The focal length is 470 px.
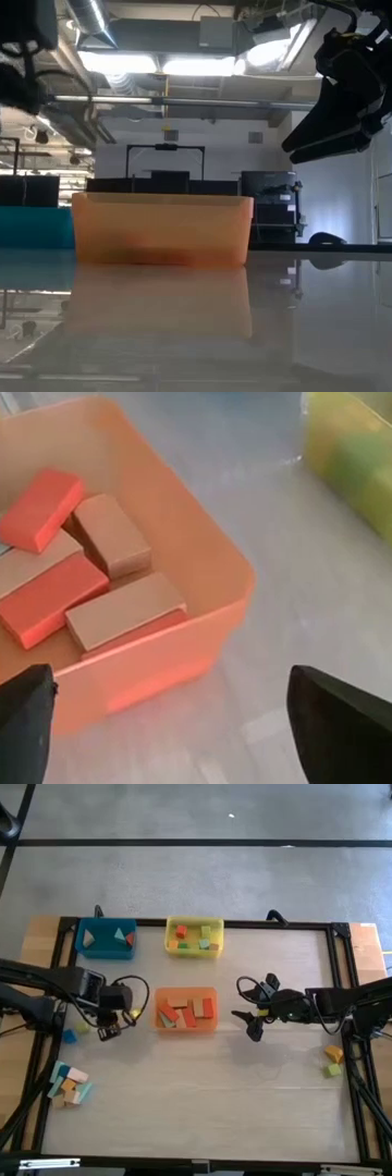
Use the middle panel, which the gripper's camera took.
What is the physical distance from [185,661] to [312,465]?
218mm

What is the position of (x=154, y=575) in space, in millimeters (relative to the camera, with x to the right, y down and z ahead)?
(-24, -7, 268)

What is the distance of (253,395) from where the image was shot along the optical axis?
0.443 meters

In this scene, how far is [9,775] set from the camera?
0.072 metres

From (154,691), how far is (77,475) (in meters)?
0.162

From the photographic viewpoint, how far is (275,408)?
0.430 m

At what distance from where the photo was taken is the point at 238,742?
0.752 feet

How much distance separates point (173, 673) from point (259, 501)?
16.7cm

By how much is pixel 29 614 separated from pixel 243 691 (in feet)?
0.391

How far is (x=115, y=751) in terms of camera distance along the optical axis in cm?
22.0

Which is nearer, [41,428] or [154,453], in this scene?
[154,453]

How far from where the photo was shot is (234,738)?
0.231m

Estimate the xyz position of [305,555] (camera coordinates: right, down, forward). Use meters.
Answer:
(0.068, -0.020, 0.315)

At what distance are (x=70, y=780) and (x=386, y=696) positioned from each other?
0.163 m

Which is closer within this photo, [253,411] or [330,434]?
[330,434]

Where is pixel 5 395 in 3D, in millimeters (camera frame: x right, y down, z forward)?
(-177, -179, 426)

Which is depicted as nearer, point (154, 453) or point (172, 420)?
point (154, 453)

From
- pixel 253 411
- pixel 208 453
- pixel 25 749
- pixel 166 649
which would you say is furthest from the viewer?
pixel 253 411

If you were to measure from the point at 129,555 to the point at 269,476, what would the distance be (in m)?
0.142

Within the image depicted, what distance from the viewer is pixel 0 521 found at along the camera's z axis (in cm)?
26.8

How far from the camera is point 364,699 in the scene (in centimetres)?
9.2

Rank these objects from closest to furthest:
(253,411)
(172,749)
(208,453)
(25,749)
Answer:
(25,749) → (172,749) → (208,453) → (253,411)

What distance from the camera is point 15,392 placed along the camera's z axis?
429mm
